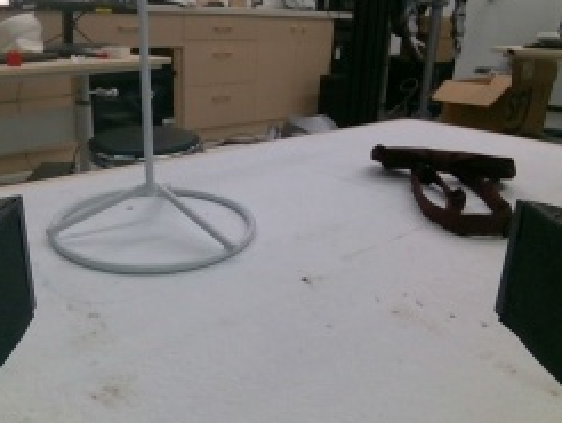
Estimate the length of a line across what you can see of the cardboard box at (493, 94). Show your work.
Real span ≈ 51.4 cm
Edges: (440, 89), (546, 99)
Apparent span = √((546 − 440)² + (99 − 89)²) = 106 px
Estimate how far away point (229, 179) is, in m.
0.447
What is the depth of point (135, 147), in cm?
130.8
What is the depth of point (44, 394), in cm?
19.0
